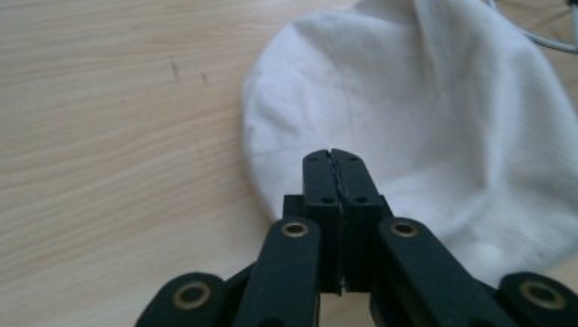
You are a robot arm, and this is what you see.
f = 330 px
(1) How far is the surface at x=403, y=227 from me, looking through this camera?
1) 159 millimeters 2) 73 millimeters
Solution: 2) 73 millimeters
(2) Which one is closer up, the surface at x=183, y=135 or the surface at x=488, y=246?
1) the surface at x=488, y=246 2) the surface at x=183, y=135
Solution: 1) the surface at x=488, y=246
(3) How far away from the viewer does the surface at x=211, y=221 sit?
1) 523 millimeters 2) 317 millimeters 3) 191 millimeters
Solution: 3) 191 millimeters
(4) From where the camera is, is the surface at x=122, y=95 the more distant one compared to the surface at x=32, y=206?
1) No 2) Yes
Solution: 2) Yes
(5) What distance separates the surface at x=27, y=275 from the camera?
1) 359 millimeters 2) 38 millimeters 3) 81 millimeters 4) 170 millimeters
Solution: 4) 170 millimeters
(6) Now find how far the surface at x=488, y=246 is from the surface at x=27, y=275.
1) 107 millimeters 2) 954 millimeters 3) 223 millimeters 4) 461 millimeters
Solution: 3) 223 millimeters
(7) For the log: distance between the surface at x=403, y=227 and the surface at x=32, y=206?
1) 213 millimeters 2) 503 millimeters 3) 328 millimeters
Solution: 1) 213 millimeters
